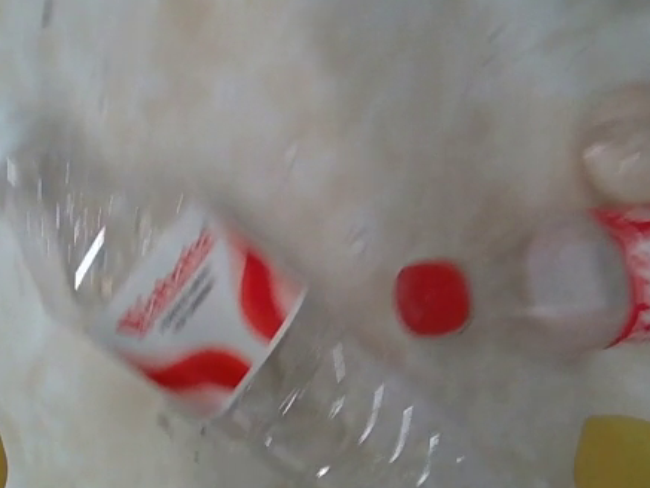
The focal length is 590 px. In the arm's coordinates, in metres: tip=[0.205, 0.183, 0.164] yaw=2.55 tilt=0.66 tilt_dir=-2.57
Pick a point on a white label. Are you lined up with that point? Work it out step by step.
White label: at (204, 308)
Going straight down, the gripper lands at: (203, 382)
Error right in the picture ≈ -0.001 m
Error up in the picture ≈ 0.022 m
Picture right, in the arm's axes = (cos(yaw), sin(yaw)) = (cos(2.55), sin(2.55)) = (-0.830, 0.558)
Picture up, in the arm's axes = (-sin(yaw), cos(yaw)) = (-0.558, -0.830)
Move = error right × picture right + error up × picture up = -0.001 × (-0.830, 0.558) + 0.022 × (-0.558, -0.830) = (-0.011, -0.019) m
Goal = tip + move = (0.205, 0.183) + (-0.011, -0.019) = (0.194, 0.164) m
Distance to move = √((-0.011)² + (-0.019)²) = 0.022 m
Lined up (within 0.02 m)? 0.022 ≥ 0.02, so no
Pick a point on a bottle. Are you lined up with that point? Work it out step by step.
Bottle: at (142, 267)
Going straight down, the gripper lands at: (203, 382)
Error right in the picture ≈ -0.019 m
Error up in the picture ≈ 0.034 m
Picture right, in the arm's axes = (cos(yaw), sin(yaw)) = (cos(2.55), sin(2.55)) = (-0.830, 0.558)
Picture up, in the arm's axes = (-sin(yaw), cos(yaw)) = (-0.558, -0.830)
Move = error right × picture right + error up × picture up = -0.019 × (-0.830, 0.558) + 0.034 × (-0.558, -0.830) = (-0.003, -0.039) m
Goal = tip + move = (0.205, 0.183) + (-0.003, -0.039) = (0.202, 0.144) m
Distance to move = √((-0.003)² + (-0.039)²) = 0.039 m
Lined up (within 0.02 m)? 0.039 ≥ 0.02, so no
